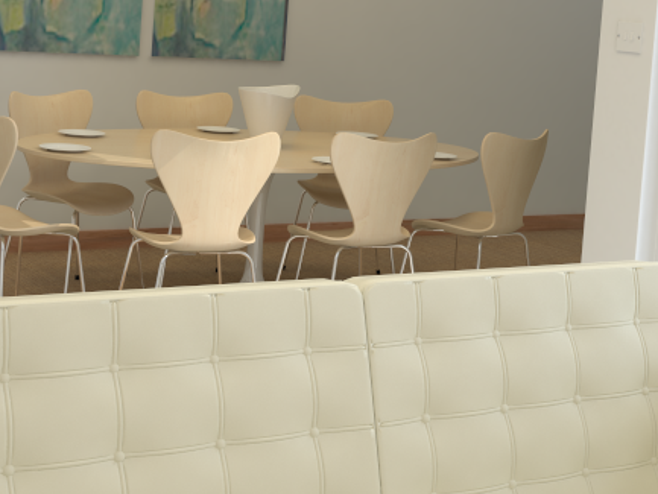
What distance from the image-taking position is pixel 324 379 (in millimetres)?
2356

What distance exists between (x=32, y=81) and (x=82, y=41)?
0.33 meters

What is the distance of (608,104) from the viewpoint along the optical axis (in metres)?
4.86

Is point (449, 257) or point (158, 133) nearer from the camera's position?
point (158, 133)

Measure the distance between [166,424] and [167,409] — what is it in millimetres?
24

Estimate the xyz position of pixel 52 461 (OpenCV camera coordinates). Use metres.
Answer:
(-0.42, 0.32, 2.07)

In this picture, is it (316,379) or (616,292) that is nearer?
(316,379)

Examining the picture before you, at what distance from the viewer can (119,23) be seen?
271 inches

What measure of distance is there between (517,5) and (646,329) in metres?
5.83

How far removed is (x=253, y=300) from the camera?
2290mm

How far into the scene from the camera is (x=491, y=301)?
101 inches

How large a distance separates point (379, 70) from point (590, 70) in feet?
5.49

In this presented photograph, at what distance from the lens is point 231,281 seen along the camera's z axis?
6602 millimetres

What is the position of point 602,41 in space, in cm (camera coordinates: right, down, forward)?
(98, -74, 486)

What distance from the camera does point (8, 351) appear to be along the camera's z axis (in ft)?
6.73

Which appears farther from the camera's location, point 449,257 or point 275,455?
point 449,257

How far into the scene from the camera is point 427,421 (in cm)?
248

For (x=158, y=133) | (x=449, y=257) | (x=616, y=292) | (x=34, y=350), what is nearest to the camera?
(x=34, y=350)

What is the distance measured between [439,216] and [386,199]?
302cm

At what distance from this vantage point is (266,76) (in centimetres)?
746

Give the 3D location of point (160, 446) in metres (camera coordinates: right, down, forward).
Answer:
(-0.27, 0.31, 2.18)

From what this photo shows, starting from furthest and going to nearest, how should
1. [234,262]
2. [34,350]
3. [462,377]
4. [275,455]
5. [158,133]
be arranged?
[234,262] > [158,133] > [462,377] > [275,455] > [34,350]

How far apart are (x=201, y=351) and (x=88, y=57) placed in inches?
192
